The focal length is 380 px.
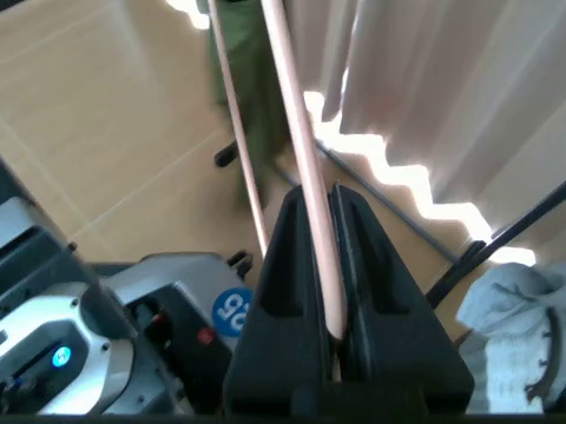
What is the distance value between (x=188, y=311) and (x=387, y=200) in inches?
25.23

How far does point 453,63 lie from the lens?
0.79 m

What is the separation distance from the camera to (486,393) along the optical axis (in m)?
0.62

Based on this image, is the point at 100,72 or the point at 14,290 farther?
the point at 100,72

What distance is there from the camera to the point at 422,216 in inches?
43.05

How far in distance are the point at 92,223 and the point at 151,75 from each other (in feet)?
1.86

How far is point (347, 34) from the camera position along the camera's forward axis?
0.95 m

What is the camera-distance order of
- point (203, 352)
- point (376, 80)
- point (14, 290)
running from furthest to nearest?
point (376, 80) > point (203, 352) > point (14, 290)

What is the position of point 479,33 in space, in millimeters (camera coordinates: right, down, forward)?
(376, -342, 716)

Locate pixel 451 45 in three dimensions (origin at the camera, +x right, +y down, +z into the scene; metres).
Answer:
(0.346, -0.344, 0.774)

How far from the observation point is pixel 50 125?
4.259ft

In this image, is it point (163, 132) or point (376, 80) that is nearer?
point (376, 80)

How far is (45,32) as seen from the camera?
1471 mm

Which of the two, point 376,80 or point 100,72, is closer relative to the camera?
point 376,80

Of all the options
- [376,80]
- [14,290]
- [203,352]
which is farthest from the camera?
[376,80]

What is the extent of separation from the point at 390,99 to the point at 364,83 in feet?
0.27

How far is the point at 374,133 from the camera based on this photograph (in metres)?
1.14

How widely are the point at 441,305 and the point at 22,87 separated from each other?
1.55 m

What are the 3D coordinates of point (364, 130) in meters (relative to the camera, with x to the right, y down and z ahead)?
(0.249, -0.248, 1.154)

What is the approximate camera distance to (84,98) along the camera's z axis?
1.34 meters

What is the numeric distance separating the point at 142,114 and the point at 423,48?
2.980 feet

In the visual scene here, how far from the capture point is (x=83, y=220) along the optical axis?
1151 millimetres

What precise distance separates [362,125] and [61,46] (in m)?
1.16
